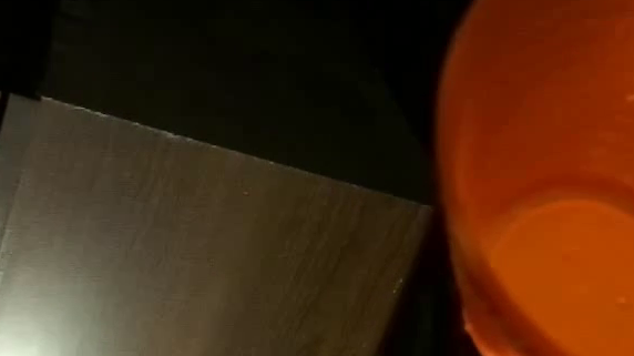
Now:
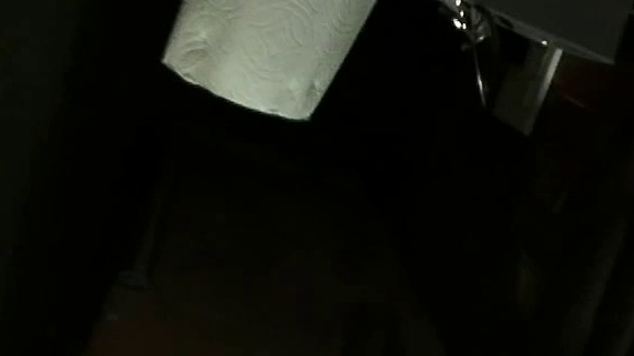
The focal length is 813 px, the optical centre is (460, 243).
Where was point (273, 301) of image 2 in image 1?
[226, 45]
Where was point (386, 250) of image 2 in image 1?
[333, 3]
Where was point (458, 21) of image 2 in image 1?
out of view
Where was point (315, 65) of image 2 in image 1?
out of view
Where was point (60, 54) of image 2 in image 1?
out of view
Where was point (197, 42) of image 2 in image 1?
out of view
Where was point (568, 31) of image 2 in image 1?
out of view
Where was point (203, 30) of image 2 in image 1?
out of view
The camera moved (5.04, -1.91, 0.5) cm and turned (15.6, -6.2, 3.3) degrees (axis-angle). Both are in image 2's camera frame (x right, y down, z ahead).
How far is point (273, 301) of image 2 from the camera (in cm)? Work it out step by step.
Match in image 1: (226, 45)
Lens distortion: small
With the camera's turn undone = (226, 45) rotated by (-15.6, 6.2, -3.3) degrees = (320, 283)
Parallax in x = 320 - 273 = 47 px
Pixels from centre = 320 - 460 = -140 px
Depth = (focal length * move right - pixels from centre * move ahead) / parallax = (813 * 5.04 - (-140) * 0.5) / 47 = (4097.52 - (-70)) / 47 = 4167.52 / 47 = 88.7 cm
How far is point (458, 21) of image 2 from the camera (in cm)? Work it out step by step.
Match in image 1: out of view, so can't triangulate
Depth by eye ≈ 51.3 cm
